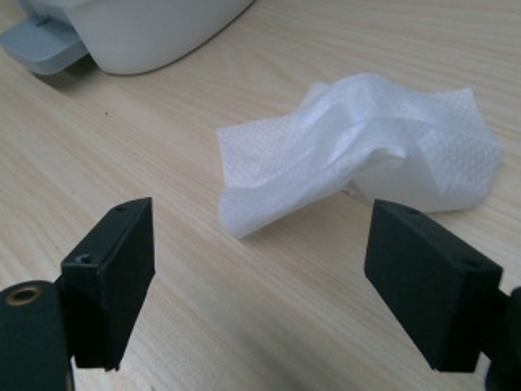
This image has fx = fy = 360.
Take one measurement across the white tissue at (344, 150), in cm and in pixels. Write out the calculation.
Real span: about 13.1 cm
Edges: (223, 166), (490, 132)
Span in the image = sqrt((490 - 223)^2 + (166 - 132)^2) = 269 px
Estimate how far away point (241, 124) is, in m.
0.203
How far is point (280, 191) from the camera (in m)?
0.143
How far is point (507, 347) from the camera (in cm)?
6.2
